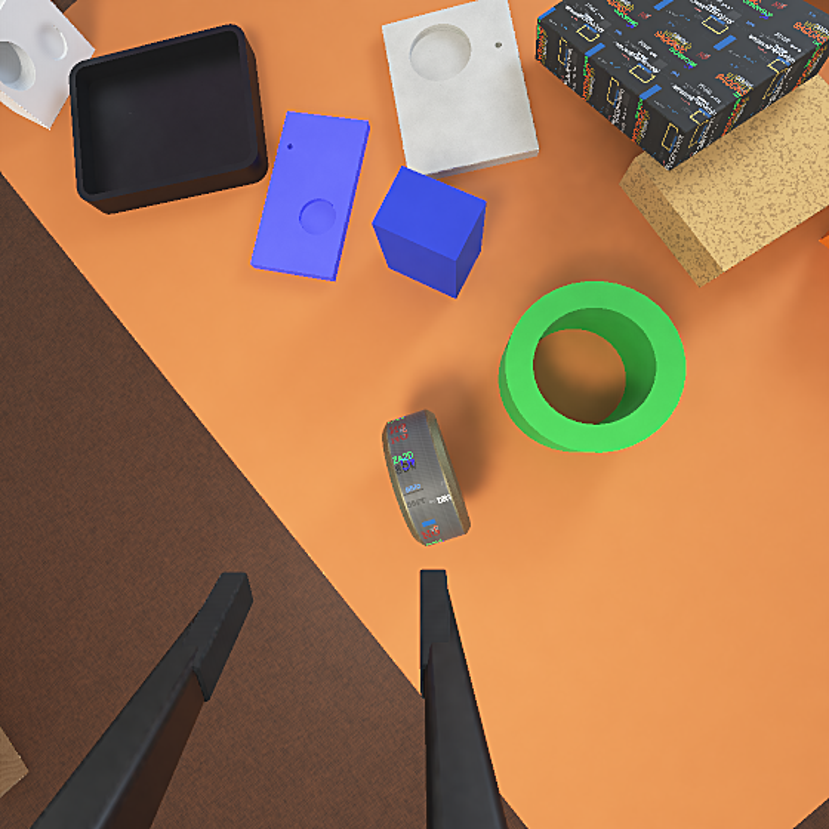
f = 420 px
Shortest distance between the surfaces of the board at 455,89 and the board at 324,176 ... 2.4 cm
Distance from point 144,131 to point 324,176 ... 17.3 cm
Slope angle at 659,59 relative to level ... 13 degrees
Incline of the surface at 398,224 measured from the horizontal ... 1 degree
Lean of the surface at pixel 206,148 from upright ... 90 degrees
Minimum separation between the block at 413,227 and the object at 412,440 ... 9.4 cm
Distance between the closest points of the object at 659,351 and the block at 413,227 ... 5.3 cm
